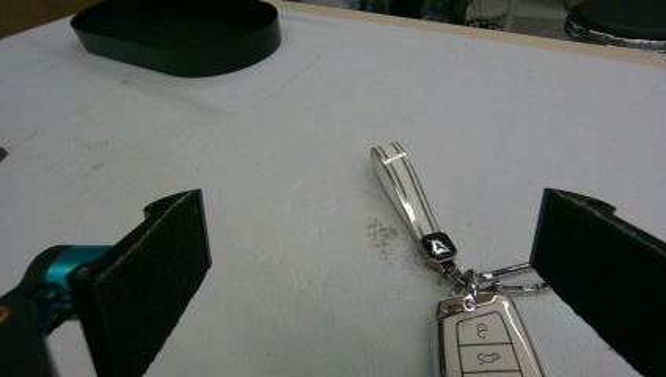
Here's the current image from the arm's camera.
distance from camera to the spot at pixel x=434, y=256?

Approximately 17.5 centimeters

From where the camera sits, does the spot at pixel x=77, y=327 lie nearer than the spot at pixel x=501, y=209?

Yes

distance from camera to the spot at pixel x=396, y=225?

Approximately 20.0 centimeters

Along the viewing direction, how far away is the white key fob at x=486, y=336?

Approximately 14.2 centimeters

